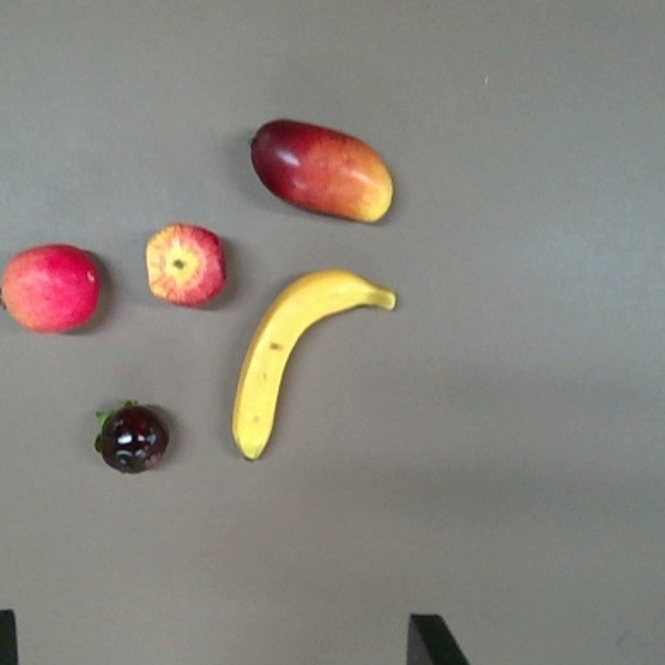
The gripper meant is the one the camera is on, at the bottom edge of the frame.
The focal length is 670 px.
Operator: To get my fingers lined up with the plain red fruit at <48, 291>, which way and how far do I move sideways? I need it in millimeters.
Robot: left: 155 mm
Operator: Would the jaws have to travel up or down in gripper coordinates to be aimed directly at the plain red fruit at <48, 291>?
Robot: up
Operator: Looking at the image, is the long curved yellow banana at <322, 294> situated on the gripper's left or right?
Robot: right
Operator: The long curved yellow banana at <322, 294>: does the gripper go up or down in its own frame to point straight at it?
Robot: up
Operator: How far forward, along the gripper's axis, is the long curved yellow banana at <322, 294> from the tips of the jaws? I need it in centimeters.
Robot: 40 cm
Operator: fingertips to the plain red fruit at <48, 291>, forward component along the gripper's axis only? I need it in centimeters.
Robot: 38 cm
